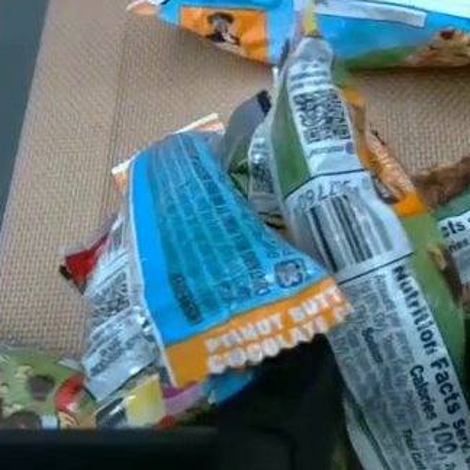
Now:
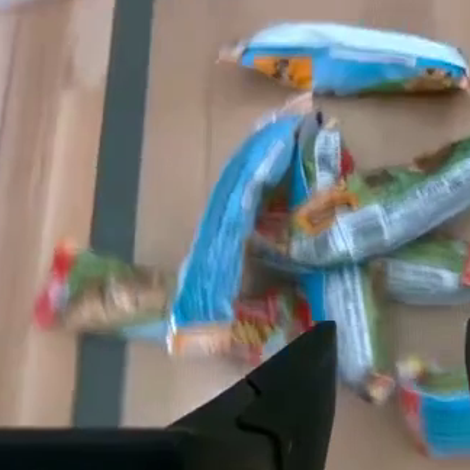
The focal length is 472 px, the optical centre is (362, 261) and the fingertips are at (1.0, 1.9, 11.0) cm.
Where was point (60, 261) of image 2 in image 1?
out of view
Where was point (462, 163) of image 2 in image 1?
out of view
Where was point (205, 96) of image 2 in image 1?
[118, 67]
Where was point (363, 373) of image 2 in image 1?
out of view
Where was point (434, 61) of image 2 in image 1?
[453, 18]
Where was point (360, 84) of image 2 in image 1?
[338, 54]
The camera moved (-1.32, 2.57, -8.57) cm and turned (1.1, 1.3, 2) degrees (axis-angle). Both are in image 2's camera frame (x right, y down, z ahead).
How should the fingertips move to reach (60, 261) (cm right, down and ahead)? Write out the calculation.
In image 1: out of view, so can't triangulate
Depth ≈ 22.5 cm
Right of the camera ≈ -14.6 cm
Down from the camera ≈ 0.0 cm
Offset = (right, down, depth) − fingertips = (-14.6, 0.0, 22.5) − (1.0, 1.9, 11.0) = (-15.6, -1.9, 11.5) cm
Is that point where the fingertips would close? no
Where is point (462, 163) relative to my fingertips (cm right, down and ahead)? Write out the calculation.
In image 1: out of view, so can't triangulate
Depth ≈ 20.3 cm
Right of the camera = (x − centre x) × depth / focal length = (462 − 362) × 20.3 / 472 = 4.3 cm
Down from the camera = (y − centre y) × depth / focal length = (163 − 261) × 20.3 / 472 = -4.2 cm
Offset = (right, down, depth) − fingertips = (4.3, -4.2, 20.3) − (1.0, 1.9, 11.0) = (3.3, -6.1, 9.3) cm
Is that point where the fingertips would close? no
